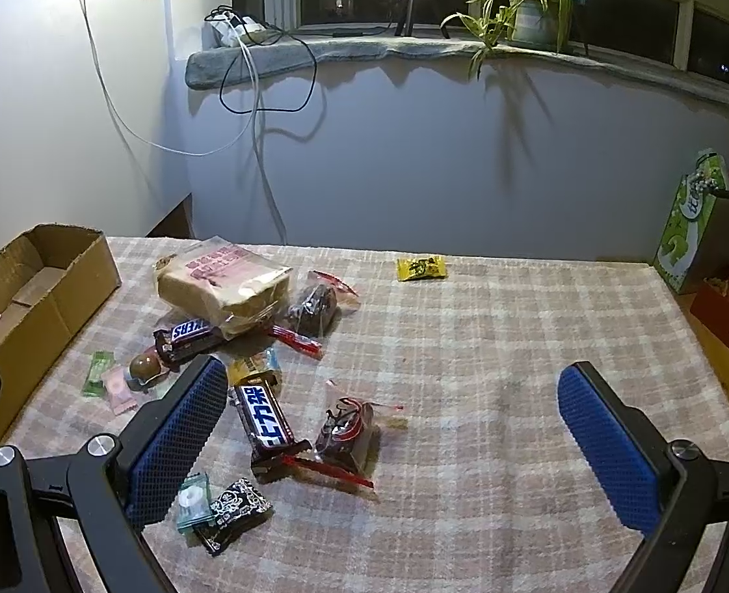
The chocolate bar at x=265, y=420 vs the spot at pixel x=376, y=50, which is nearer the lens?
Answer: the chocolate bar at x=265, y=420
Report the depth value at the spot at pixel x=440, y=6. Report lengths in cm.
Answer: 112.8 centimeters
Say the depth of the spot at pixel x=577, y=172. Report lengths in cm.
Answer: 69.4 centimeters
Give me the direct distance from the chocolate bar at x=265, y=420 to the spot at pixel x=300, y=452. Report lengths in cm.
Answer: 3.1 centimeters
In this picture, how far from the camera is the spot at pixel x=371, y=362 in cm?
Answer: 31.1 centimeters
